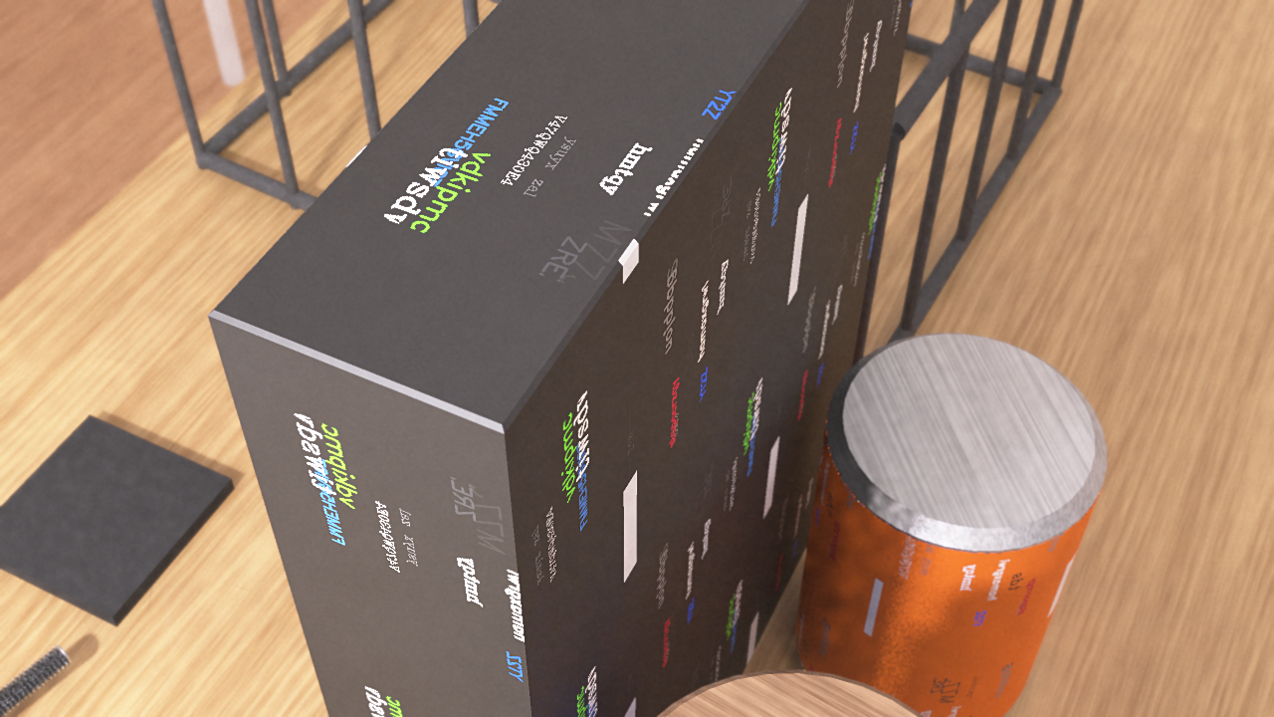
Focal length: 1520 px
Input: The tile at column 106, row 518: more than 290 mm from the lens or not?
Output: Yes.
Input: What depth would a depth sensor at the camera report for the can at column 946, row 521? (Unit: mm)
Output: Approximately 382 mm.
Input: Is the point at column 714, row 497 or is the point at column 215, row 137 the farther one from the camera?
Output: The point at column 215, row 137.
Input: Tell me if the point at column 252, row 396 is nearer to the camera than 300 mm.
Output: Yes.
